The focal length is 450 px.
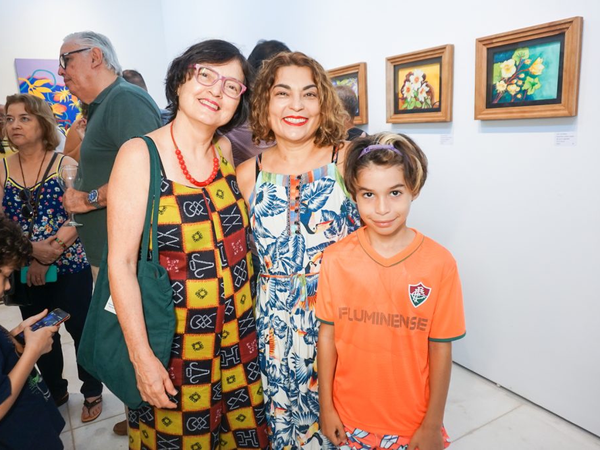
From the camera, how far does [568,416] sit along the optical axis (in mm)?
2487

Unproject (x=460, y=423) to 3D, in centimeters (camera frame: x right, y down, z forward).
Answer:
(91, 112, 256)

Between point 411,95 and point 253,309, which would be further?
point 411,95

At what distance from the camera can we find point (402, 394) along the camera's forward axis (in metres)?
1.34

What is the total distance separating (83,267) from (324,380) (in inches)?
70.0

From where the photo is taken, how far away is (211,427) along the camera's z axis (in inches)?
59.8

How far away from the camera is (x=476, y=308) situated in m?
2.87

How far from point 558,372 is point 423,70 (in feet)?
6.29

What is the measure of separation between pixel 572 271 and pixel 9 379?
2539mm

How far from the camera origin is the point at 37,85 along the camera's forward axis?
5.26 meters

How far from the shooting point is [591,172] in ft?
7.18

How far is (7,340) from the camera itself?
160 cm

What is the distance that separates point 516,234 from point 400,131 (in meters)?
1.07

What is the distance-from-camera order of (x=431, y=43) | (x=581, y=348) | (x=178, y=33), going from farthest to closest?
(x=178, y=33) > (x=431, y=43) > (x=581, y=348)

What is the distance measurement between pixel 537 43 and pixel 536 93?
0.24m

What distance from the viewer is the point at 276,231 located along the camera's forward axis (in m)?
1.52

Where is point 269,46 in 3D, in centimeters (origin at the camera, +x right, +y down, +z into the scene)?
(-15, -86, 216)

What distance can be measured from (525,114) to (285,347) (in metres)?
1.76

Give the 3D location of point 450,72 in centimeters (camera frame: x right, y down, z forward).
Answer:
(89, -91, 270)

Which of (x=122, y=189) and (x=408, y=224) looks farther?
(x=408, y=224)

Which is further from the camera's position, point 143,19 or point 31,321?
point 143,19

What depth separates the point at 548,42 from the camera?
220cm

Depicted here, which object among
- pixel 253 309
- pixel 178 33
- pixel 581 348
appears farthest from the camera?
pixel 178 33
